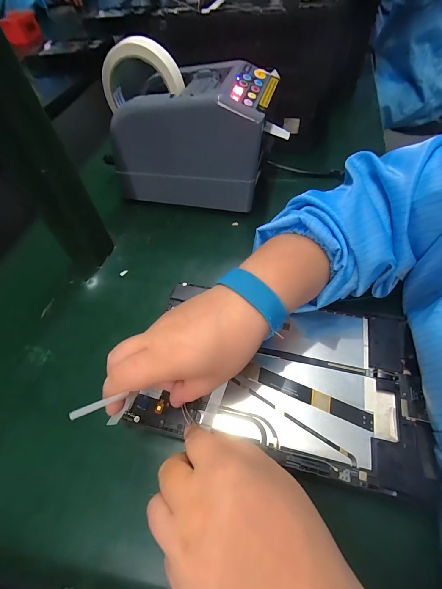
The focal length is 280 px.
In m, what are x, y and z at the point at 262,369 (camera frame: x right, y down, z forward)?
(0.036, 0.067, 0.246)

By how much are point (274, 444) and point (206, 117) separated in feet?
1.053

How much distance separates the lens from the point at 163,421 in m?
0.225

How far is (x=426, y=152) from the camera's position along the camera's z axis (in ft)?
0.767

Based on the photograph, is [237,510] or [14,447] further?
[14,447]

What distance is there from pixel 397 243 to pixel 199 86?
0.294 meters

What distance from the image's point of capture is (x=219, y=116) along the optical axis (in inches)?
12.01

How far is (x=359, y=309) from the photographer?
0.279m

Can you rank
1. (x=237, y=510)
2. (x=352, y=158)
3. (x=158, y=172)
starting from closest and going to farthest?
(x=237, y=510), (x=352, y=158), (x=158, y=172)

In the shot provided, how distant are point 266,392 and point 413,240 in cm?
17.5

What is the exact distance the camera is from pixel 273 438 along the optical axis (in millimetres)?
214

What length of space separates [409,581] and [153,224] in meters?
0.412

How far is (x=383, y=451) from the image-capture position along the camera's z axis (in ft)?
0.667

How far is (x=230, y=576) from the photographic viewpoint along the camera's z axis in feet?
0.405

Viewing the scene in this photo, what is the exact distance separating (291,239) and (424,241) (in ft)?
0.349

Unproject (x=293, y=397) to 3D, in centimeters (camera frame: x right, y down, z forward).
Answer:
(5.9, 8.7, 23.2)

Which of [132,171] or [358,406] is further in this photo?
[132,171]

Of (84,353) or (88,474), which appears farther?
(84,353)

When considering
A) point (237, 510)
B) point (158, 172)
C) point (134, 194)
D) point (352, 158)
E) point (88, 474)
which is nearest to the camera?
point (237, 510)

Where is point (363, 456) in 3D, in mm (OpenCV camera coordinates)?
(103, 119, 203)

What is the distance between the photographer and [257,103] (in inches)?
11.87

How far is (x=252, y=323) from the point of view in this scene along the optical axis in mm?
195

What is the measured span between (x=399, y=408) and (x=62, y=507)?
27.4cm
